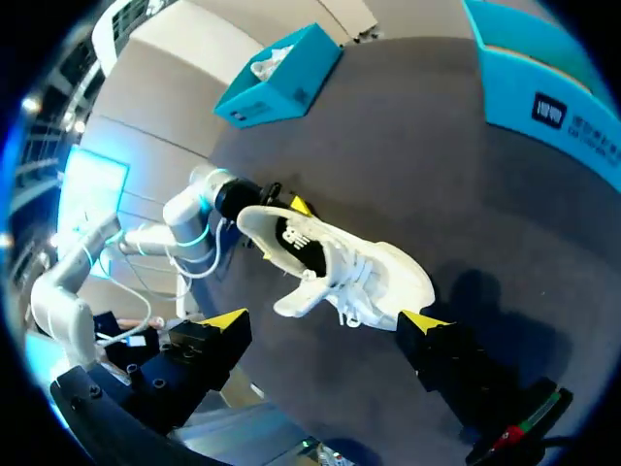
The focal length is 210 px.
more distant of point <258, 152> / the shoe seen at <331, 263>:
Point <258, 152>.
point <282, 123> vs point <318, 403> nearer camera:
Point <318, 403>.
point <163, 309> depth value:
182.3 centimeters.
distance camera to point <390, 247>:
26.5 centimeters.
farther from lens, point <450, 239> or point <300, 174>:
Point <300, 174>.
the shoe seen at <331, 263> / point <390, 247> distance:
10.3 centimeters.
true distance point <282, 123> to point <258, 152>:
10.8 centimeters.
